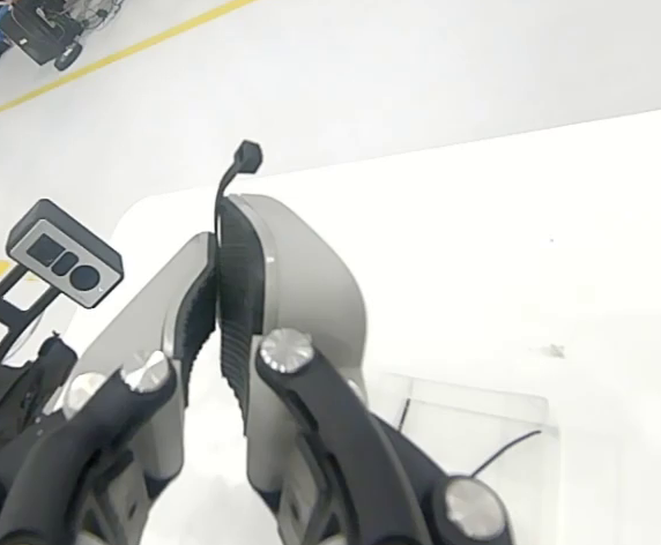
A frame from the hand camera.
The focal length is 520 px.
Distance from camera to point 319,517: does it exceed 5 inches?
no
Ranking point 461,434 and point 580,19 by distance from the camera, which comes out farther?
point 580,19
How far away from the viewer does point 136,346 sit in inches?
around 4 inches
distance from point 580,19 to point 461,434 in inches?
around 57 inches
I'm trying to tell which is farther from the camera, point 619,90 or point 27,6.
point 27,6
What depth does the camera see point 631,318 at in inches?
around 14 inches
